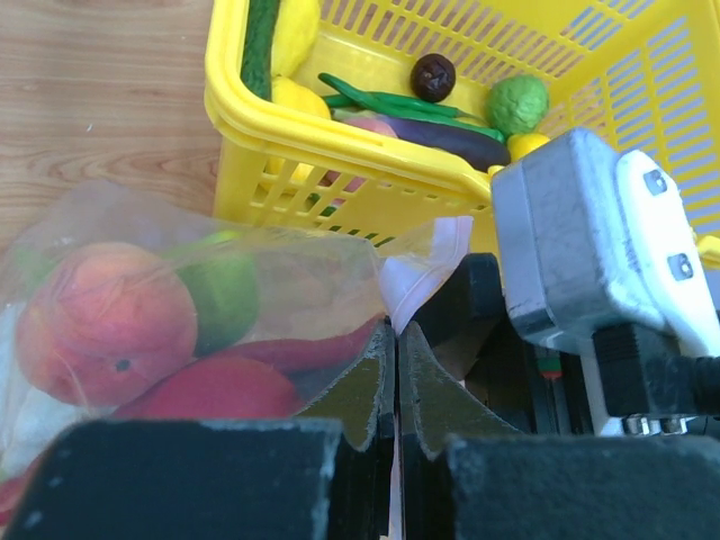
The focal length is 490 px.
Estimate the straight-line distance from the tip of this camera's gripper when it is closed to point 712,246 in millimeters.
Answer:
274

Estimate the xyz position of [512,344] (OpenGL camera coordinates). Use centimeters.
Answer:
(4.7, -2.3, -14.5)

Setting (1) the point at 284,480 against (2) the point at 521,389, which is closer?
(1) the point at 284,480

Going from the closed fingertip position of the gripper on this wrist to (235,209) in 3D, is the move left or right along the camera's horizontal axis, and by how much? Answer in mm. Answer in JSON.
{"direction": "left", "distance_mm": 91}

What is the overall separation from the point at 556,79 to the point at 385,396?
586 mm

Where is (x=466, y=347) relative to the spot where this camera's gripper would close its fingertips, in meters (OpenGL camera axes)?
(0.024, -0.007, -0.013)

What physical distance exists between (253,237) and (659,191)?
0.880 ft

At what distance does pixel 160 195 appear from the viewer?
1.348ft

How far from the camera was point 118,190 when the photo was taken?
1.301 ft

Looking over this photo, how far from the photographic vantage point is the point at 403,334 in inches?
5.14

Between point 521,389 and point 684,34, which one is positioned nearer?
point 521,389

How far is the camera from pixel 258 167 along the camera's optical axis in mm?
263

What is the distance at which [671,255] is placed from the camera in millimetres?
90

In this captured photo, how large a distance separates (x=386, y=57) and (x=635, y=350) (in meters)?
0.522

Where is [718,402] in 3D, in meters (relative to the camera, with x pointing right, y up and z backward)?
(0.070, -0.026, -0.088)

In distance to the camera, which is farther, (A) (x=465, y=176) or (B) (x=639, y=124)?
(B) (x=639, y=124)

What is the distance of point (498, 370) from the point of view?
0.505 ft

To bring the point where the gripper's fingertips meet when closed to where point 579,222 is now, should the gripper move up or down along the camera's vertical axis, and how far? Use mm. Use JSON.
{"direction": "up", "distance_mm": 28}

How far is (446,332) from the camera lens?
159mm

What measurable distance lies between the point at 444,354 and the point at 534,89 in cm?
47.2

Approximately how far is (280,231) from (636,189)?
26.8cm

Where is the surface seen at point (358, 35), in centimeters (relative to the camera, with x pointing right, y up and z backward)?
(-0.1, 25.0, -52.1)

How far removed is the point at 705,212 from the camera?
411 millimetres

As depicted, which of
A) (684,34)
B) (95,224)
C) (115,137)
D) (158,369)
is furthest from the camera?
(684,34)

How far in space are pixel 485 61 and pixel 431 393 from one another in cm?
53.9

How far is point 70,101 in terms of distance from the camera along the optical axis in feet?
1.325

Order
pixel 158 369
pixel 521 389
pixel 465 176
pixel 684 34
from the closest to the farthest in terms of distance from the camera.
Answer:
pixel 521 389 → pixel 465 176 → pixel 158 369 → pixel 684 34
